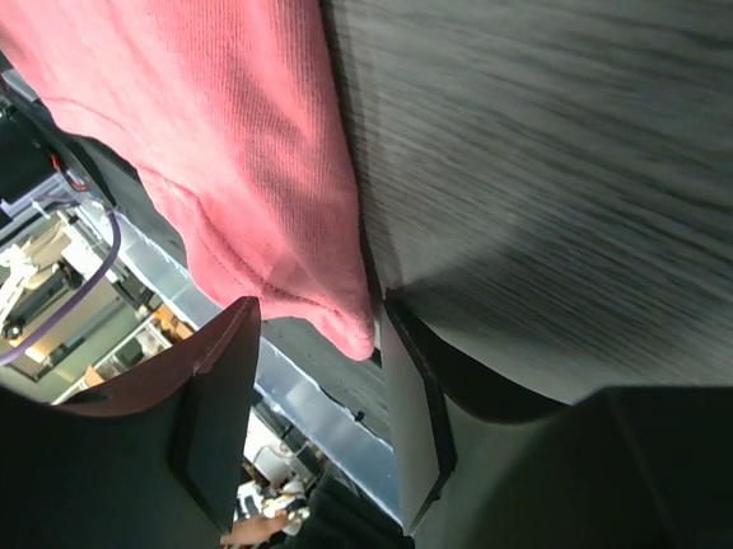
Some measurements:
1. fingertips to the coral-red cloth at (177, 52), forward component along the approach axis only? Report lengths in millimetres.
13 mm
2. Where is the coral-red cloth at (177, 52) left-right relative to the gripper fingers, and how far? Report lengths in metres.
0.028 m left
